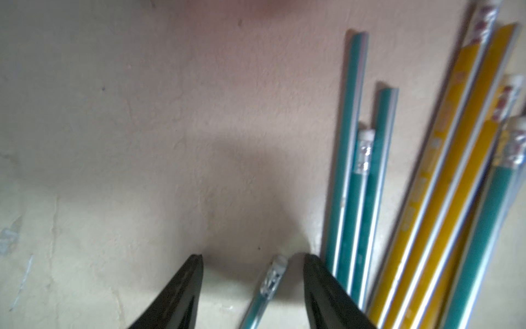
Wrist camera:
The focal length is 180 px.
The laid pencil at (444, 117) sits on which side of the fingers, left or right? Right
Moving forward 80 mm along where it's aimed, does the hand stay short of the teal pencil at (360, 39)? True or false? False
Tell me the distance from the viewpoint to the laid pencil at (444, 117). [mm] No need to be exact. 81 mm
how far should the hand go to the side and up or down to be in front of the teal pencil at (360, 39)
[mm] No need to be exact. 46 mm right, 96 mm up
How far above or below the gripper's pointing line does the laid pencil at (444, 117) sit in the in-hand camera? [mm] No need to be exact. 67 mm up
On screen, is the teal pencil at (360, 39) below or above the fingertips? Above
